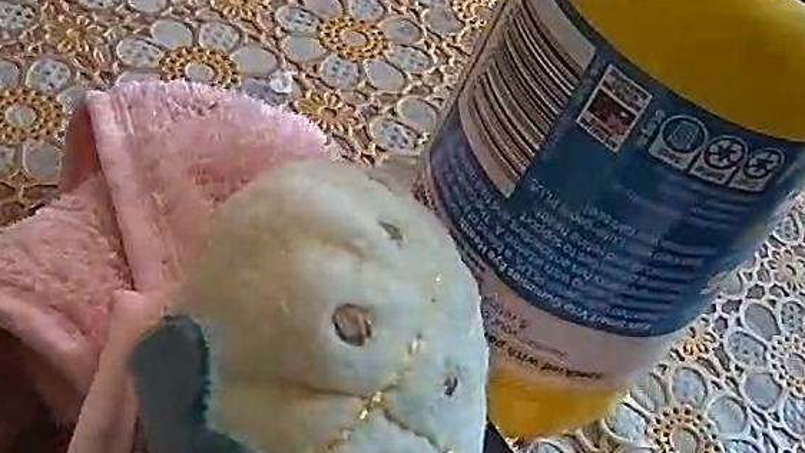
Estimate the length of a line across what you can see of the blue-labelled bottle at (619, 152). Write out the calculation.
Real size ≈ 5.7 cm
Endpoints: (480, 40), (750, 258)
Size in pixels = √((750 - 480)² + (258 - 40)²) = 347 px
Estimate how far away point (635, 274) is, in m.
0.164
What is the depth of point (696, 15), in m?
0.139
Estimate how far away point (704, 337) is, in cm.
24.9
